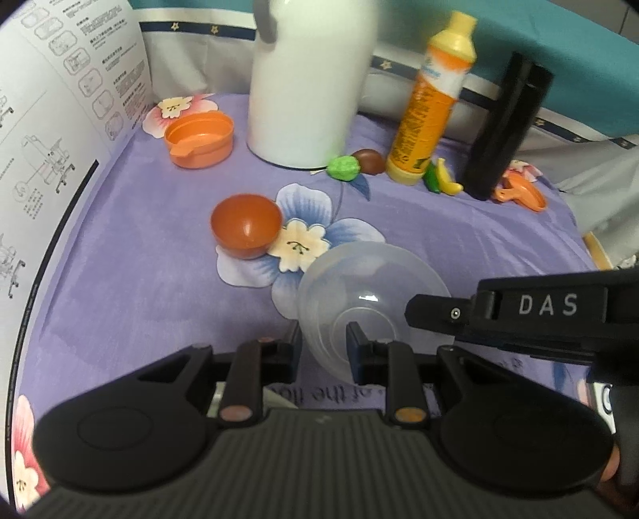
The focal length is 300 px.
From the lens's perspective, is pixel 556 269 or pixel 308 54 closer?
pixel 308 54

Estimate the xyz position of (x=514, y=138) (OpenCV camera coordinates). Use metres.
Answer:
(0.262, -0.160, 0.319)

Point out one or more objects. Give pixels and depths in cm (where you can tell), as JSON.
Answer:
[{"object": "small red-brown bowl", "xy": [247, 226], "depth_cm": 27.4}, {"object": "printed instruction sheet", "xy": [60, 120]}, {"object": "flowered sheet", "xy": [140, 260], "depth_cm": 24.5}, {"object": "orange spouted cup", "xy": [200, 138]}, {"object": "clear bowl", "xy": [372, 296]}, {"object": "white jug", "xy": [308, 80], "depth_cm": 27.5}]

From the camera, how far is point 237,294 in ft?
0.81

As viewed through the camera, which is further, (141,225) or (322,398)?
(141,225)

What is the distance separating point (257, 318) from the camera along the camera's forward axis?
236 mm

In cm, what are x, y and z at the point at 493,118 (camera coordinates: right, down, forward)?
(23.2, -18.6, 32.3)

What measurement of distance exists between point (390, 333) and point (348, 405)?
79mm

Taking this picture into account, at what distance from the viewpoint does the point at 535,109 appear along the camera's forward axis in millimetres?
280

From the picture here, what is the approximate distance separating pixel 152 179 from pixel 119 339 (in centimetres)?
19.9

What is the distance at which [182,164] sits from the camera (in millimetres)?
321

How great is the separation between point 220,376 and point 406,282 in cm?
11.7

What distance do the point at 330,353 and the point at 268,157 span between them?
27.9cm

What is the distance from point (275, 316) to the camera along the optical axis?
23.9cm

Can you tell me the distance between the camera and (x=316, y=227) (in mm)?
308

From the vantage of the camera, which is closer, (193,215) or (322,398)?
(322,398)

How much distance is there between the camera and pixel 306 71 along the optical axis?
0.27 meters

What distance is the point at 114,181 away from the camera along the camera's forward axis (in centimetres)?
28.9
